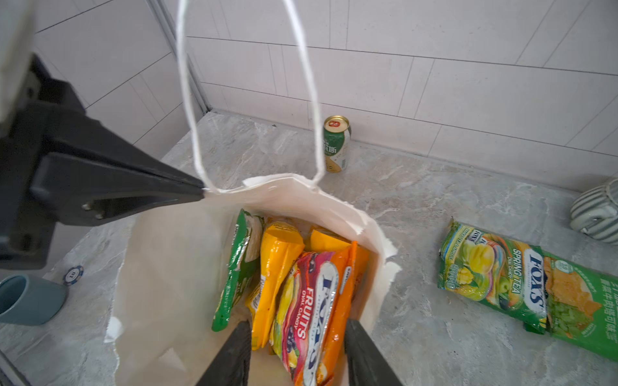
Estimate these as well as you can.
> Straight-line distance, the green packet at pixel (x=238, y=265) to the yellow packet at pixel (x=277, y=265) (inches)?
1.8 inches
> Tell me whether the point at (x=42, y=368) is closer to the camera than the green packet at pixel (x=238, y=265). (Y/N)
N
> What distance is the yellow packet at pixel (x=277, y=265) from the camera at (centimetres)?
23.1 centimetres
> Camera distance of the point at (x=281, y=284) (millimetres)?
237 millimetres
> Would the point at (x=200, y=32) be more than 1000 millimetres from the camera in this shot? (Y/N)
N
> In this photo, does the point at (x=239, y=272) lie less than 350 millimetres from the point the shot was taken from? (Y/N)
Y
